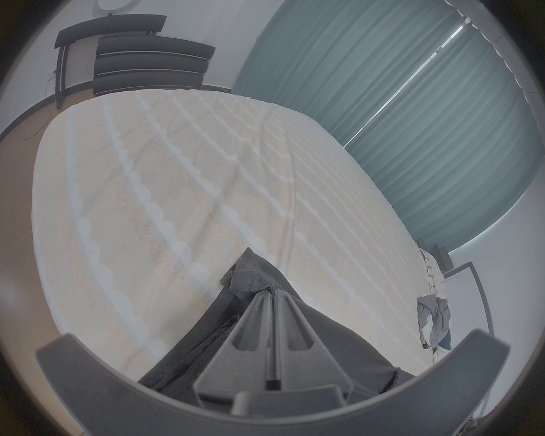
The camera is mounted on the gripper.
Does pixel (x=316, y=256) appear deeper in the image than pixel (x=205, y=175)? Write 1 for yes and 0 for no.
1
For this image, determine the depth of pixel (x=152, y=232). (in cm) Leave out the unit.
12.4
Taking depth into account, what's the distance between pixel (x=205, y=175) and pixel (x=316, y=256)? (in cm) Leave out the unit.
21.1
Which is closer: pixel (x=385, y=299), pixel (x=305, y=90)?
pixel (x=385, y=299)
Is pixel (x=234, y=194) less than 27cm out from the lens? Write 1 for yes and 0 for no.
1
